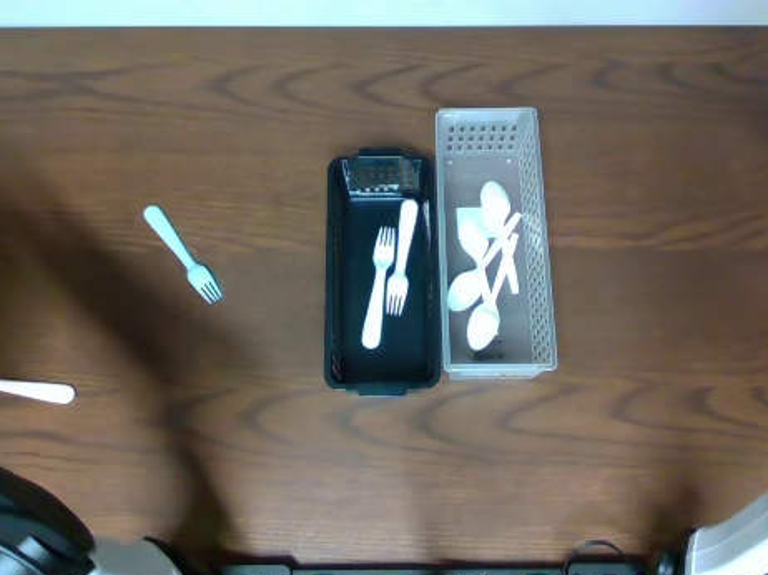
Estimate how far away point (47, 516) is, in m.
0.454
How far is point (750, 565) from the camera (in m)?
0.593
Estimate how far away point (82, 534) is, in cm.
48.5
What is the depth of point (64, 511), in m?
0.495
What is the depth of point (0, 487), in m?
0.425
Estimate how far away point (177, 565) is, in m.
0.701
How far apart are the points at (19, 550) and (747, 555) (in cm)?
51.7
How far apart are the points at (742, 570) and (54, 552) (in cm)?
51.1
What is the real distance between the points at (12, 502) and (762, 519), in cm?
52.0
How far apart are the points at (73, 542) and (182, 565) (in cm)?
26.6
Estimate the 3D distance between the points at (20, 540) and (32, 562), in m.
0.019
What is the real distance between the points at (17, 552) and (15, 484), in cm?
4.1
